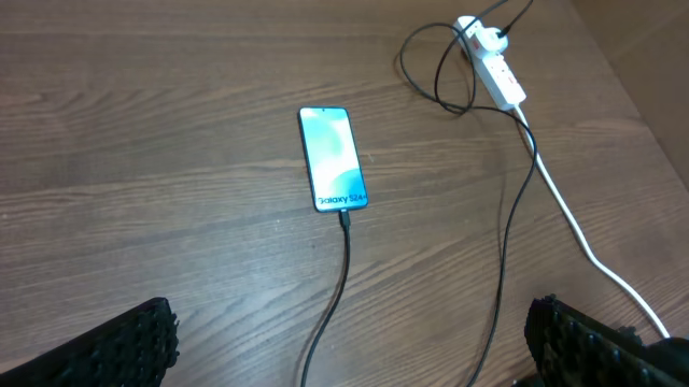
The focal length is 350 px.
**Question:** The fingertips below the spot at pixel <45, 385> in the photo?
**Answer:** no

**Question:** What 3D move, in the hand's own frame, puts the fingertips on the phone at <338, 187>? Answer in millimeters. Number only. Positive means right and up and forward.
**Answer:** [-9, -129, 361]

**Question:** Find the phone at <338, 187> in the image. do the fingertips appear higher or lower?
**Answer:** lower

